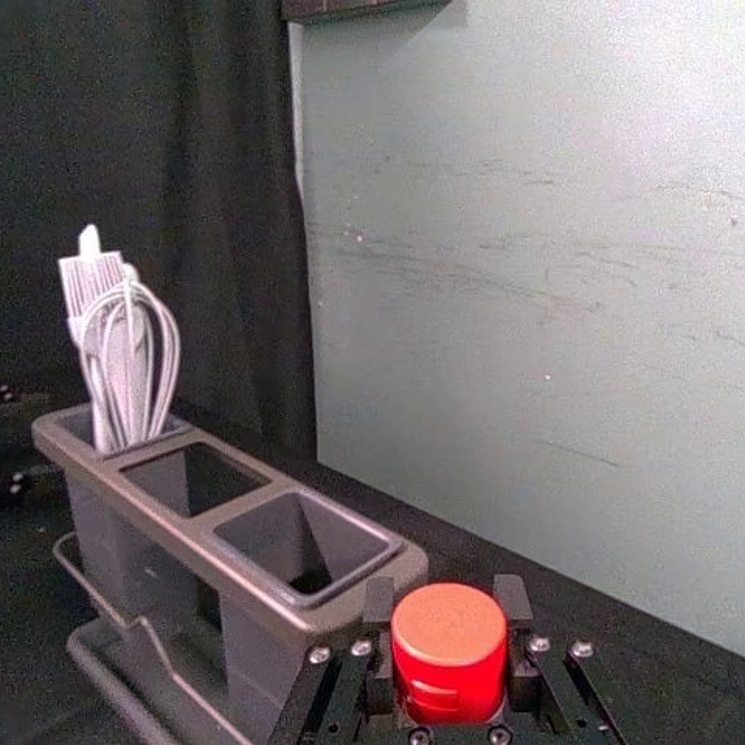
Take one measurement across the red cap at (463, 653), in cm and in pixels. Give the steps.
Physical size ≈ 2.5 cm
Edges: (391, 653), (508, 653)
Size in the image = 508 − 391 = 117 px
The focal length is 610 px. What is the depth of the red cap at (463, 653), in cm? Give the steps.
Depth = focal length × physical size / size in the image = 610 × 2.5 / 117 = 13.0 cm
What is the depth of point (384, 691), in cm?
12.7
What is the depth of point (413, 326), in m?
0.883
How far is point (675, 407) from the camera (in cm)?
67.8
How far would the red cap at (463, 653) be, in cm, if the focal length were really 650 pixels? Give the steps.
Depth = focal length × physical size / size in the image = 650 × 2.5 / 117 = 13.9 cm
